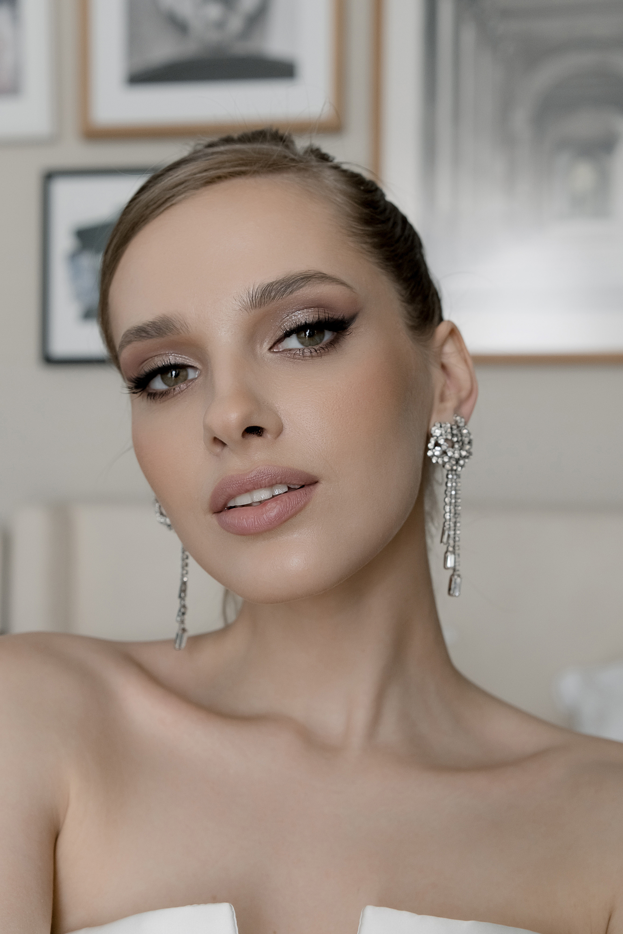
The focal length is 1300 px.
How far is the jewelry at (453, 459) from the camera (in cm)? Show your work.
Edge pixels: (454, 415), (454, 597)
Physical span ~ 8.6 cm
Span in the image = 597 - 415 = 182 px
Distance from the camera = focal length * physical span / span in the image = 1300 * 8.6 / 182 = 61.4 cm
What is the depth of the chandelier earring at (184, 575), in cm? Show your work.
Edge pixels: (157, 498), (178, 649)
Physical span ~ 7.8 cm
Span in the image = sqrt((178 - 157)**2 + (649 - 498)**2) = 152 px
Distance from the camera = focal length * physical span / span in the image = 1300 * 7.8 / 152 = 66.7 cm
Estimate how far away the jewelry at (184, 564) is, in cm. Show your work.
Edge pixels: (156, 497), (177, 649)
Physical span ~ 7.9 cm
Span in the image = sqrt((177 - 156)**2 + (649 - 497)**2) = 153 px
Distance from the camera = focal length * physical span / span in the image = 1300 * 7.9 / 153 = 67.1 cm
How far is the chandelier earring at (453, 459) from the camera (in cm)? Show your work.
Edge pixels: (453, 417), (453, 597)
Physical span ~ 8.5 cm
Span in the image = 597 - 417 = 180 px
Distance from the camera = focal length * physical span / span in the image = 1300 * 8.5 / 180 = 61.4 cm
